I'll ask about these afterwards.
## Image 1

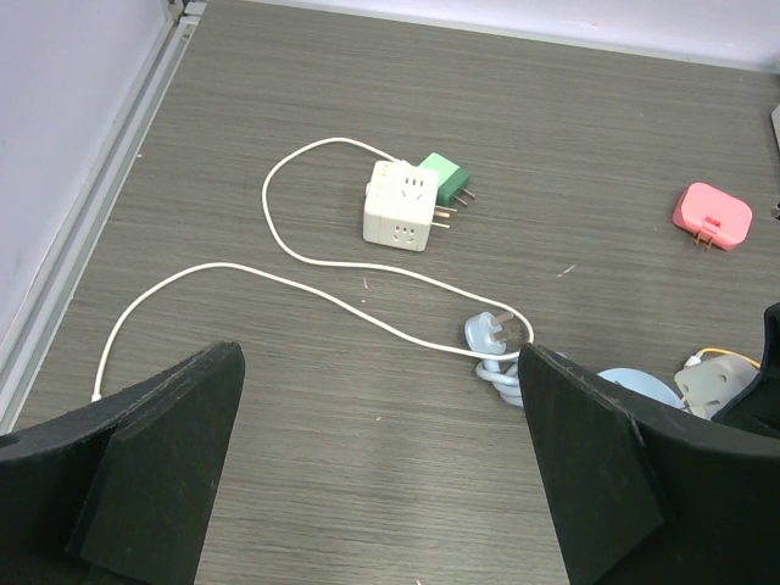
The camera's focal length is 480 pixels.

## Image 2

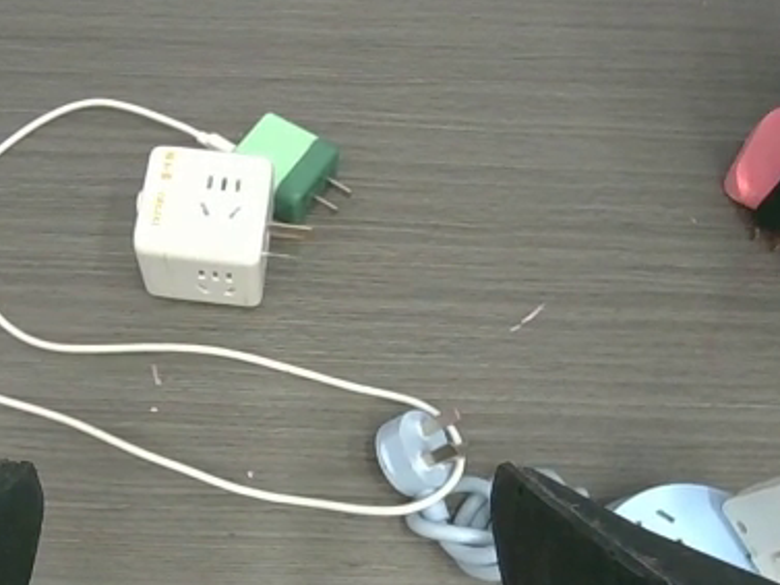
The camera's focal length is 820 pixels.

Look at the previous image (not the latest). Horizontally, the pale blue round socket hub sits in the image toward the right.
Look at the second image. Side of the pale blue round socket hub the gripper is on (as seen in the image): left
